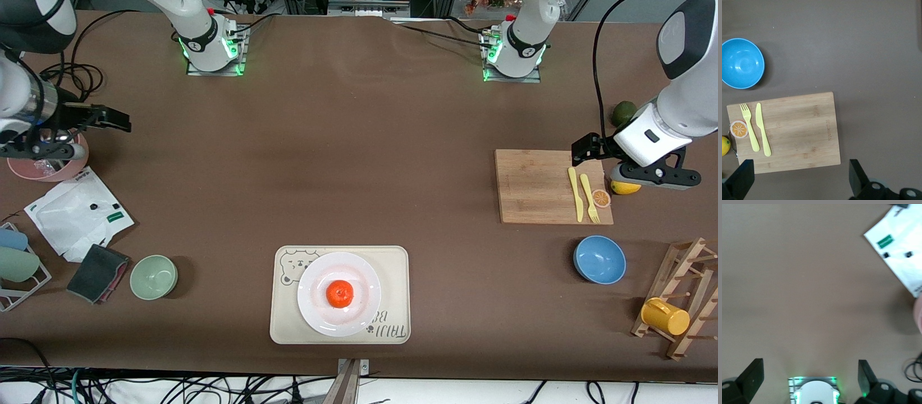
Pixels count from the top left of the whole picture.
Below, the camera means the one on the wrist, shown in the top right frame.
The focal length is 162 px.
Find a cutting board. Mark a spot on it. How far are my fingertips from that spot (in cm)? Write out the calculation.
Where the fingertips would meet: at (801, 162), depth ~ 16.4 cm
Cutting board: at (798, 129), depth ~ 50.5 cm
Forward = object depth - fingertip depth = 50.5 - 16.4 = 34.1 cm
Right of the fingertips ~ -3.1 cm
Down from the fingertips ~ 2.5 cm
Total distance = sqrt(forward**2 + right**2 + down**2) = sqrt(34.1**2 + (-3.1)**2 + 2.5**2) = 34.3 cm
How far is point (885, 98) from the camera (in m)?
0.500
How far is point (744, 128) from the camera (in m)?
0.502
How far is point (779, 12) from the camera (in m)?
0.464
